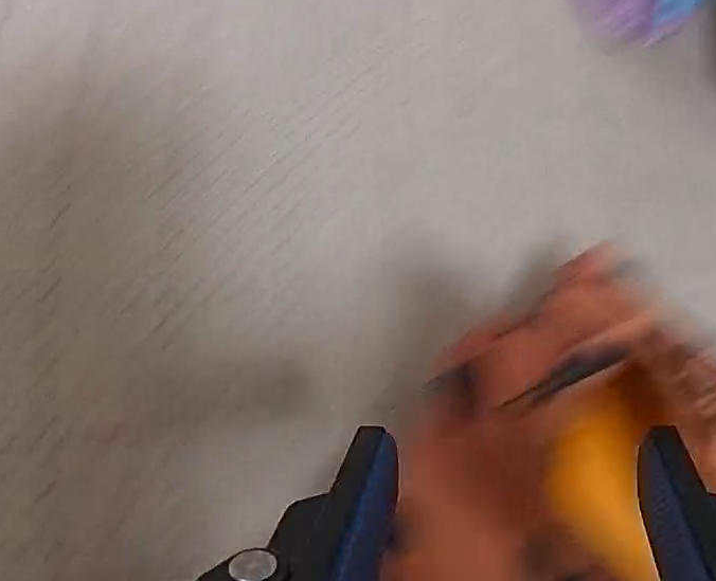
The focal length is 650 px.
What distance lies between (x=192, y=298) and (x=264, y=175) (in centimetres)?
4.4

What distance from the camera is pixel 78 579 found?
0.434 feet

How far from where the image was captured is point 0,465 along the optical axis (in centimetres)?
13.5

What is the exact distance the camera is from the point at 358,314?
0.604ft

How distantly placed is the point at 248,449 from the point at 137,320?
0.140 feet

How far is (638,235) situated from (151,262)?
0.598ft

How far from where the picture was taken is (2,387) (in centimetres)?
14.2

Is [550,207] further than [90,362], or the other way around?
[550,207]

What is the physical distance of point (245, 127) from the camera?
0.19 meters

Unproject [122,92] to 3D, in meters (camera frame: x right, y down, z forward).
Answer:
(-0.073, -0.057, 0.181)

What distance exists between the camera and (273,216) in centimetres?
18.5

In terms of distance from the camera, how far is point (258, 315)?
17.3 cm

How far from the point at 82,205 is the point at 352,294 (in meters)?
0.08

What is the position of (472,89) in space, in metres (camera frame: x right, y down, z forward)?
(0.041, -0.076, 0.234)

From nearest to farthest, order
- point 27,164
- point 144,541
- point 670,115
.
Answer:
point 144,541
point 27,164
point 670,115

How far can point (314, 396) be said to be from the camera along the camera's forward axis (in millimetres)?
170

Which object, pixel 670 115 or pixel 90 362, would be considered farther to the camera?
pixel 670 115

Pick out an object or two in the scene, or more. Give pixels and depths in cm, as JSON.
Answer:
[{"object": "pale checked sofa seat", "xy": [38, 182], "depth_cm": 16.3}]
